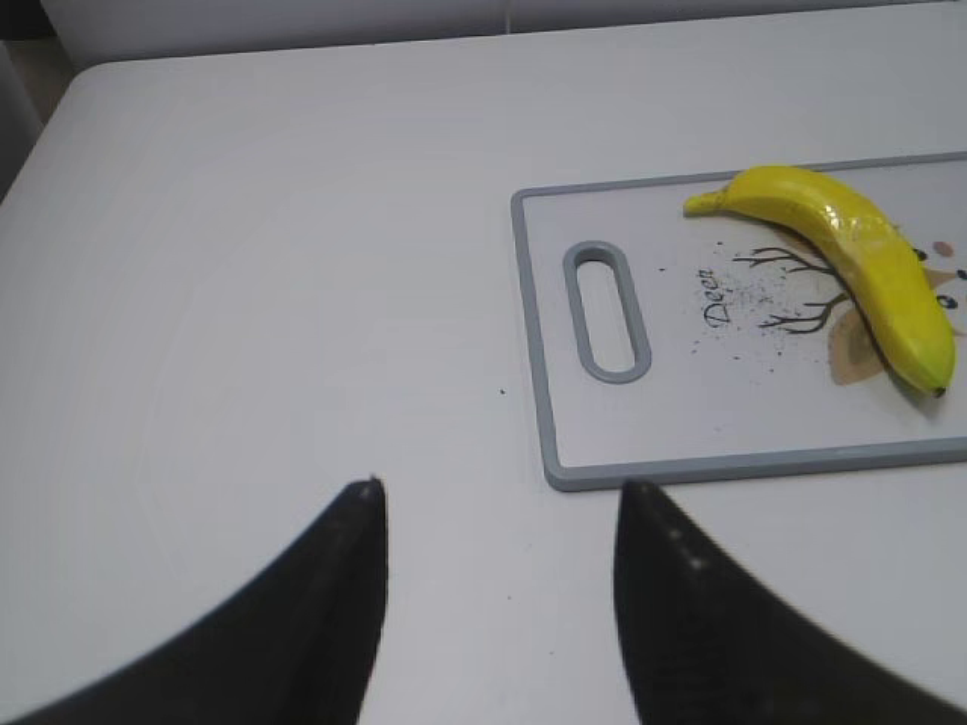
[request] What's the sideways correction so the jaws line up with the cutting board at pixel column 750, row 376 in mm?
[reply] 139 millimeters right
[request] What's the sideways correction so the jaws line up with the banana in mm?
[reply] 210 millimeters right
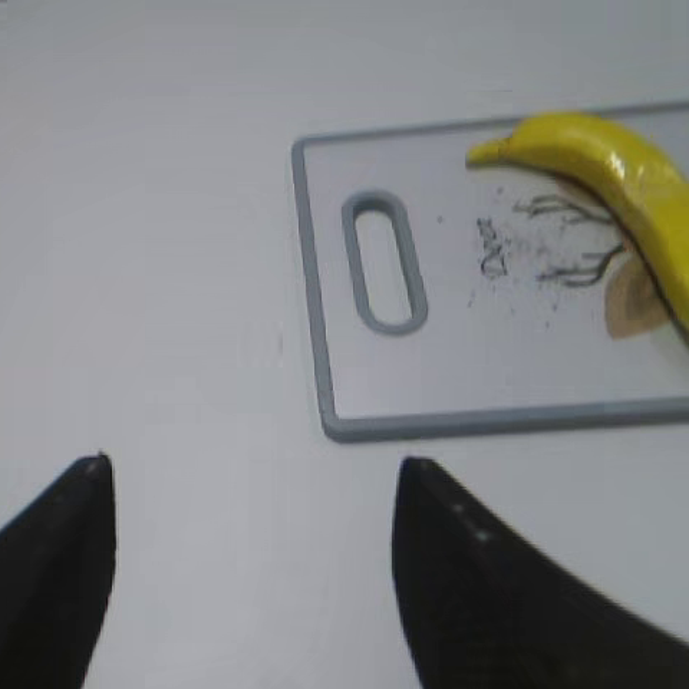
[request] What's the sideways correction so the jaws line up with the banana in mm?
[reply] 204 millimeters right
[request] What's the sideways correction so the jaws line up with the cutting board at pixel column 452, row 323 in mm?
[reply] 115 millimeters right
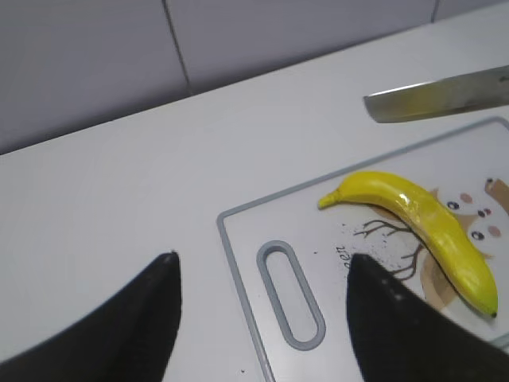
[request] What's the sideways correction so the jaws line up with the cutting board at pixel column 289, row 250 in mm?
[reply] 30 millimeters right
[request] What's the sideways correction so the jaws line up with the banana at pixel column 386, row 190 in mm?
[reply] 130 millimeters right
